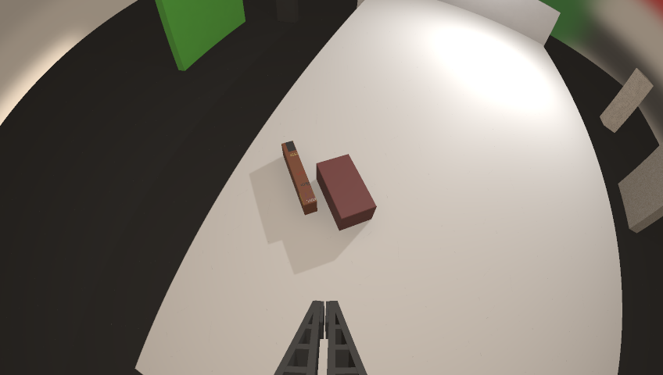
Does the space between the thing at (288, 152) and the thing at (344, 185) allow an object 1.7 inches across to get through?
no
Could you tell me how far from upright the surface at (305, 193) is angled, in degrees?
89
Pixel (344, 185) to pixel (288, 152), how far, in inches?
4.6
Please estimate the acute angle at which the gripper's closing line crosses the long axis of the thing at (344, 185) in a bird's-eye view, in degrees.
68
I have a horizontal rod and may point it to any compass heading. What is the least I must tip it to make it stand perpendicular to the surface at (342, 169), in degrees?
90
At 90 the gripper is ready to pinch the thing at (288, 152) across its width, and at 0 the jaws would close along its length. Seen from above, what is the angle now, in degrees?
69
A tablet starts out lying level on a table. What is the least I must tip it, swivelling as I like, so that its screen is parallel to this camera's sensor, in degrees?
31
